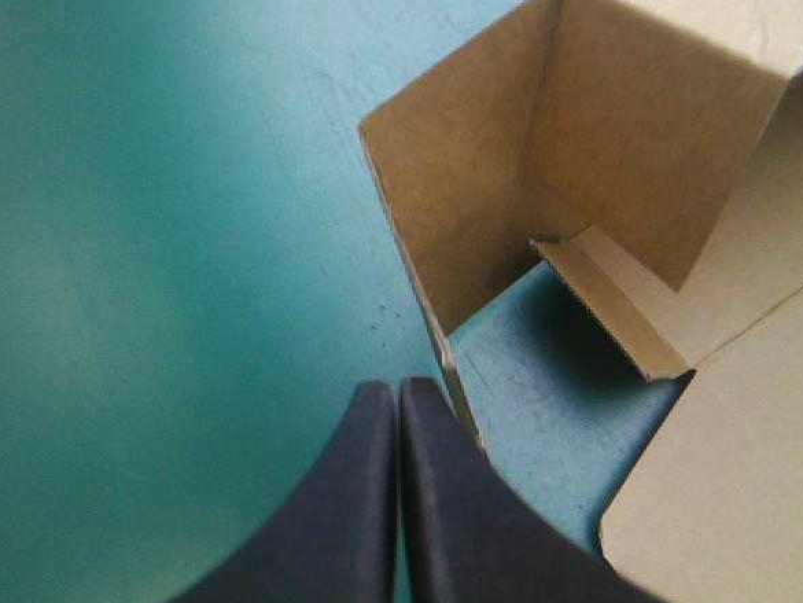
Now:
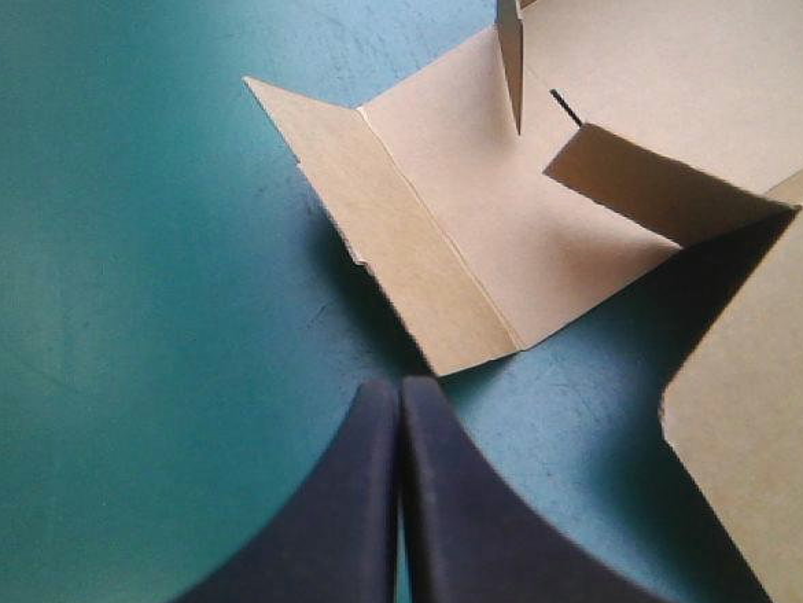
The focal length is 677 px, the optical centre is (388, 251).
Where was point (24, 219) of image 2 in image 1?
[56, 314]
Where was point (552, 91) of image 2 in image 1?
moved
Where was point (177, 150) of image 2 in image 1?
[190, 226]
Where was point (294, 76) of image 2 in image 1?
[290, 136]
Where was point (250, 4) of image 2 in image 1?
[237, 65]
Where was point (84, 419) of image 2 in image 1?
[147, 504]
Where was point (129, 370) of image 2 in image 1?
[180, 451]
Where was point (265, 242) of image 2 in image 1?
[288, 310]
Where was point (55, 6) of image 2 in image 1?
[47, 89]
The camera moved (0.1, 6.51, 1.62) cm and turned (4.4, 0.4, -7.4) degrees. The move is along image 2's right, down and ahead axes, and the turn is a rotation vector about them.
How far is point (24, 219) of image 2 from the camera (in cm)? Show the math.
Same point in image 1: (56, 314)
Lens distortion: small
With the camera's turn undone = (56, 314) rotated by (-4.4, -0.4, 7.4) degrees = (39, 323)
Shift in y = 323 - 219 = 104 px
Pixels from centre = 323 - 251 = 72 px
Depth = (focal length · move down - pixels from centre · move ahead) / shift = (677 · 6.51 - 72 · 1.62) / 104 = (4407.27 - 116.64) / 104 = 4290.63 / 104 = 41.3 cm
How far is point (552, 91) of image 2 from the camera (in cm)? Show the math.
Same point in image 1: it moved, so can't triangulate
Depth by eye ≈ 40.5 cm
